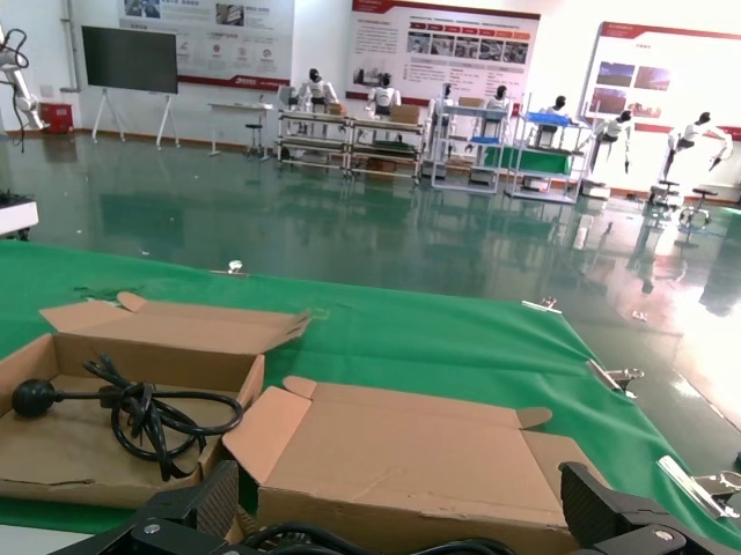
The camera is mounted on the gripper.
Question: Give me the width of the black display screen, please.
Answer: about 776mm

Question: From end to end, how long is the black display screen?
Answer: about 1255mm

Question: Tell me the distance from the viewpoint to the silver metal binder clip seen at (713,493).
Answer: about 443mm

